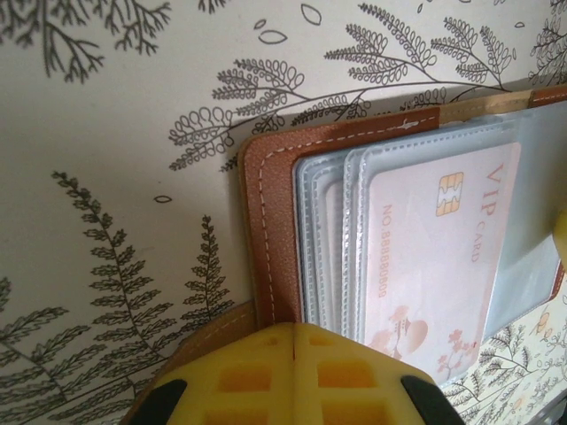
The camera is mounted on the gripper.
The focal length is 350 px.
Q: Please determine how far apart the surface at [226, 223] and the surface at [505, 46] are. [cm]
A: 10.1 centimeters.
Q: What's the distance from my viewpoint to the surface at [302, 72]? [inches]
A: 3.0 inches.
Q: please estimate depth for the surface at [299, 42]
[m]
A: 0.073 meters.
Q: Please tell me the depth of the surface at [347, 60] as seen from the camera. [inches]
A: 3.1 inches.
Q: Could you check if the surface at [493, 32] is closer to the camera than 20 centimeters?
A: Yes.
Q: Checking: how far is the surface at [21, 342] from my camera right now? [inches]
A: 2.6 inches.
